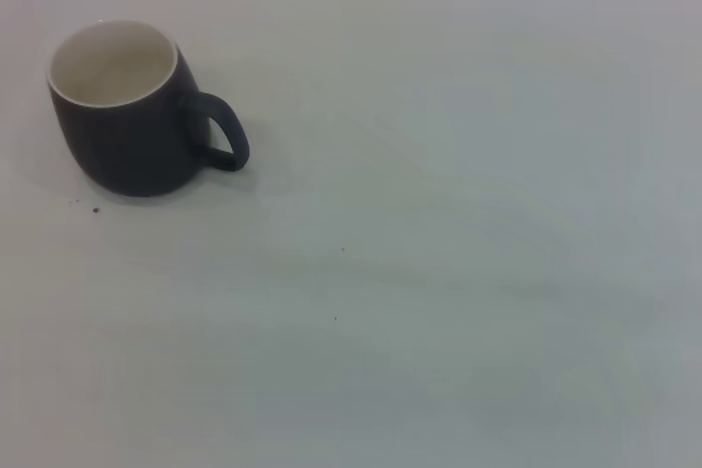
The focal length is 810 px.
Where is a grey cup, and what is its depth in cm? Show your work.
Position in the image: (134, 107)
Opposite edges: (61, 131), (197, 87)
Apparent size = √((197 - 61)² + (131 - 87)²) = 143 px
Actual size ≈ 9.1 cm
Distance from the camera = focal length × actual size / apparent size = 810 × 9.1 / 143 = 51.5 cm
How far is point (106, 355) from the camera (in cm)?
51.6
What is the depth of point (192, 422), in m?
0.496
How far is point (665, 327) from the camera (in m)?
0.535
